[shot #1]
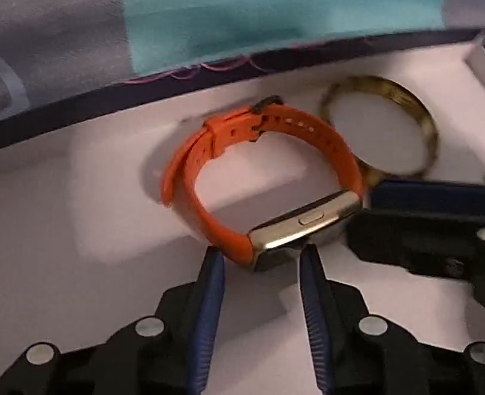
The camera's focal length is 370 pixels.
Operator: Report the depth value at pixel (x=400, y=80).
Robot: 0.182 m from the camera.
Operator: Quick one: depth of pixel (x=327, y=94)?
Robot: 0.163 m or so.
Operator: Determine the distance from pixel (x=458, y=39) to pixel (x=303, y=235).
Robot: About 0.168 m apart.
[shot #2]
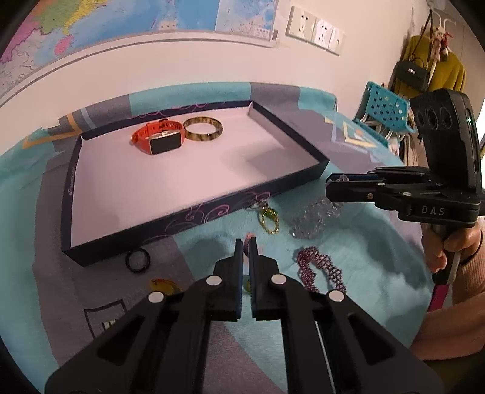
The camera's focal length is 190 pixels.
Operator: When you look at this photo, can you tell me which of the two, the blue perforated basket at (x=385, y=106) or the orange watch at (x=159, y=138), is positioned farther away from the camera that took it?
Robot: Looks like the blue perforated basket.
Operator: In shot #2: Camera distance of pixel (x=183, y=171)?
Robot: 0.203 m.
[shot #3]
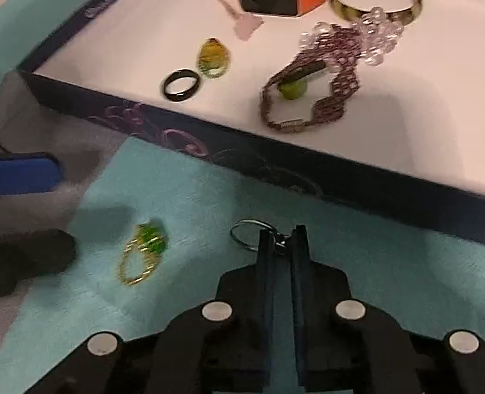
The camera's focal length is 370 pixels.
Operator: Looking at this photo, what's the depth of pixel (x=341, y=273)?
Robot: Approximately 0.099 m.
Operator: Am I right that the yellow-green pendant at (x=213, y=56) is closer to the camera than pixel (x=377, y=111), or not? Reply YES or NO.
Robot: NO
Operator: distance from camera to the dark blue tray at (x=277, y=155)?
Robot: Approximately 0.128 m.
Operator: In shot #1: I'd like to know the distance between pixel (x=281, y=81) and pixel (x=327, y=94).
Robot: About 0.023 m.
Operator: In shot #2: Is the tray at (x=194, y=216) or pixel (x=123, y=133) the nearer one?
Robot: Looks like the tray at (x=194, y=216).
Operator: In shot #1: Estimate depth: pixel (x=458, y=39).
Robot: 0.181 m, roughly.
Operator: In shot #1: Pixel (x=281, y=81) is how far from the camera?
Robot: Approximately 0.158 m.
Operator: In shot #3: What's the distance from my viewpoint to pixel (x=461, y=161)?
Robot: Roughly 0.136 m from the viewpoint.
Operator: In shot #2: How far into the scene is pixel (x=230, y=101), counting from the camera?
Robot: That's 0.289 m.
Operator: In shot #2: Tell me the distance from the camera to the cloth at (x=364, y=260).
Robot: Roughly 0.164 m.
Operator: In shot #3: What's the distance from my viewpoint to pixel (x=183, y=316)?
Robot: Around 0.081 m.
